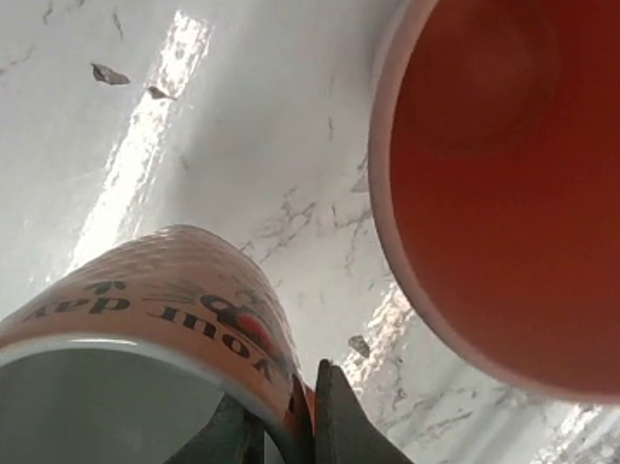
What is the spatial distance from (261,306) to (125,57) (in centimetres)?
11.2

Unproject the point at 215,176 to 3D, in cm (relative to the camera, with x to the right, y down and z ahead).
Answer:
(-3.2, -1.8, 22.9)

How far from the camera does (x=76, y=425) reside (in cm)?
13.9

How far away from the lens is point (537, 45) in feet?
0.719

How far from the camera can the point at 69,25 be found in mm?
214

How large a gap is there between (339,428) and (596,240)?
8.6 cm

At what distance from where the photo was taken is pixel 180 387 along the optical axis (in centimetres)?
14.7

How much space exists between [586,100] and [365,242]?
3.24 inches

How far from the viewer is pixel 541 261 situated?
0.500 ft

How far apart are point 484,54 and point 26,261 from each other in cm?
16.9

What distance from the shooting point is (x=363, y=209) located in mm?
234

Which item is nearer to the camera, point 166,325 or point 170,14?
point 166,325

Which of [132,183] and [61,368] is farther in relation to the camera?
[132,183]

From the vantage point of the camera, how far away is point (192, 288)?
0.413 feet

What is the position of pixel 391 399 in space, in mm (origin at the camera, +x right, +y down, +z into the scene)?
(31, 65, 257)

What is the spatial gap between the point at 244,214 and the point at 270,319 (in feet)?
0.316

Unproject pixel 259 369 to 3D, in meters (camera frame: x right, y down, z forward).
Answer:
(-0.008, 0.023, 0.113)

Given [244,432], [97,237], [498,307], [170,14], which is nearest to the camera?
[244,432]

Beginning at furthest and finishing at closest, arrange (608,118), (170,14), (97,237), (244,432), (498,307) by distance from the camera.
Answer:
(97,237) > (170,14) > (608,118) > (498,307) > (244,432)

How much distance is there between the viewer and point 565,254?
0.506 feet

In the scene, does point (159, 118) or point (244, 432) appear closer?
point (244, 432)

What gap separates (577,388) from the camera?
0.110 metres
